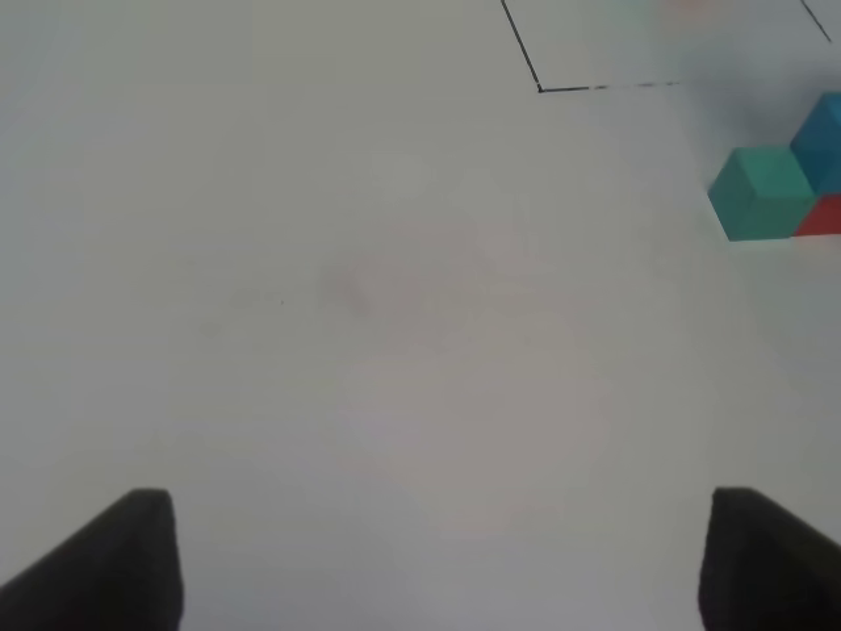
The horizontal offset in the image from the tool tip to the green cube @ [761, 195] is 186mm right.
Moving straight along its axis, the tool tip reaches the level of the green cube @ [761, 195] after 340mm.
